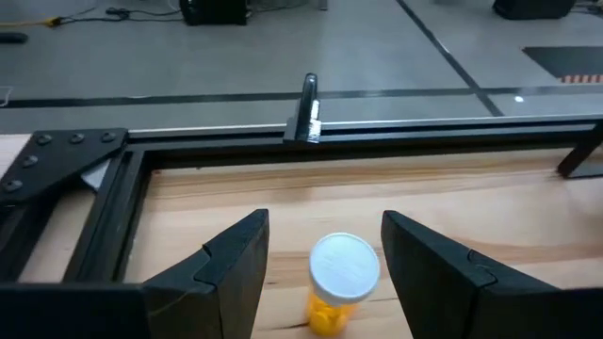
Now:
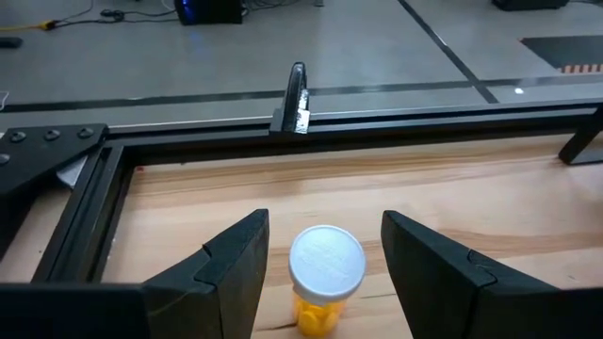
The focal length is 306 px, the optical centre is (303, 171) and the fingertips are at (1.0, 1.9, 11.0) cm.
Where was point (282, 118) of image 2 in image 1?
[295, 127]
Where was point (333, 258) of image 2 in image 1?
[349, 263]
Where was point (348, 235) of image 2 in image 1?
[362, 242]
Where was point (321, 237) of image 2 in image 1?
[339, 243]
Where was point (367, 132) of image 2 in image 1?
[376, 142]
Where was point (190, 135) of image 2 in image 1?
[207, 141]
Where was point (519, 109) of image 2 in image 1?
[521, 124]
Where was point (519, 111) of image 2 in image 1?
[521, 126]
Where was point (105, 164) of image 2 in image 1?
[127, 167]
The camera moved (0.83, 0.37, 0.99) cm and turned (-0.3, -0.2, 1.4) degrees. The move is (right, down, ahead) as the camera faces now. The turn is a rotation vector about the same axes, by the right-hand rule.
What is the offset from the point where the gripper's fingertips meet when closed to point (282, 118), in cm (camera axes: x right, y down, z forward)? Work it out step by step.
In image 1: (295, 127)
Lens distortion: small
Corrected for the turn = (295, 127) rotated by (0.3, 0.2, -1.4) degrees = (295, 126)
Shift in x = 295 - 282 = 13 px
Pixels from centre = 295 - 303 = -8 px
Depth = (focal length * move right - pixels from centre * move ahead) / shift = (306 * 0.83 - (-8) * 0.99) / 13 = (253.98 - (-7.92)) / 13 = 261.9 / 13 = 20.1 cm
Right of the camera = (x - centre x) * depth / focal length = (282 - 303) * 20.1 / 306 = -1.4 cm
Down from the camera = (y - centre y) * depth / focal length = (118 - 171) * 20.1 / 306 = -3.5 cm
Offset = (right, down, depth) - fingertips = (-1.4, -3.5, 20.1) - (1.0, 1.9, 11.0) = (-2.4, -5.4, 9.1) cm
Between the fingers? no
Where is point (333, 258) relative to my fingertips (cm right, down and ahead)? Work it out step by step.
In image 1: (349, 263)
Lens distortion: small
Corrected for the turn = (349, 263) rotated by (0.3, 0.2, -1.4) degrees = (352, 260)
Shift in x = 352 - 333 = 19 px
Pixels from centre = 352 - 303 = 49 px
Depth = (focal length * move right - pixels from centre * move ahead) / shift = (306 * 0.83 - 49 * 0.99) / 19 = (253.98 - 48.51) / 19 = 205.47 / 19 = 10.8 cm
Right of the camera = (x - centre x) * depth / focal length = (333 - 303) * 10.8 / 306 = 1.1 cm
Down from the camera = (y - centre y) * depth / focal length = (258 - 171) * 10.8 / 306 = 3.1 cm
Offset = (right, down, depth) - fingertips = (1.1, 3.1, 10.8) - (1.0, 1.9, 11.0) = (0.1, 1.2, -0.2) cm
Between the fingers? maybe
